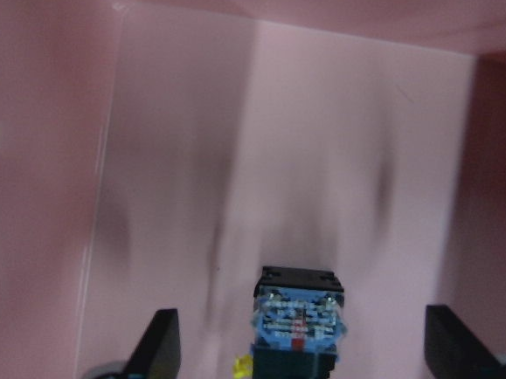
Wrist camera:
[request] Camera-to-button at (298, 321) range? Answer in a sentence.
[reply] It's about 15 centimetres away.
